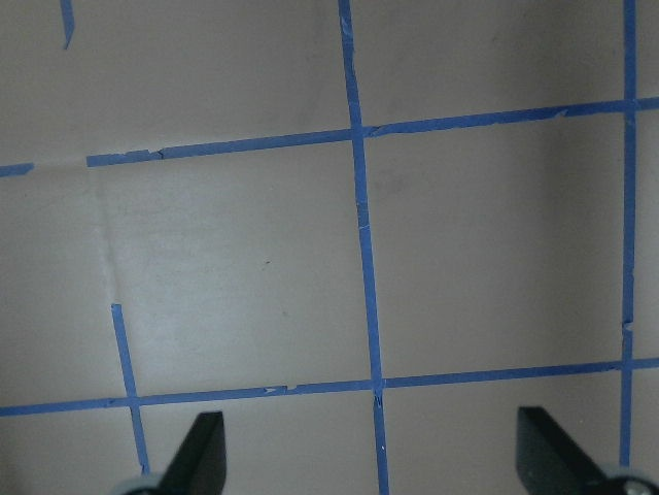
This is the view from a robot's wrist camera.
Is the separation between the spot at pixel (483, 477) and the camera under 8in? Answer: Nope.
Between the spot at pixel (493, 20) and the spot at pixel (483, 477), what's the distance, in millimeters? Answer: 433mm.
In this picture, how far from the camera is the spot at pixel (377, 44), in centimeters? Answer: 41.3cm.
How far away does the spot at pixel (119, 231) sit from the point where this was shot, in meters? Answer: 0.452m.
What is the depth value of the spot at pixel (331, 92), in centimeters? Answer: 42.2cm.
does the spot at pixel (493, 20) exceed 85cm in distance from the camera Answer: Nope.
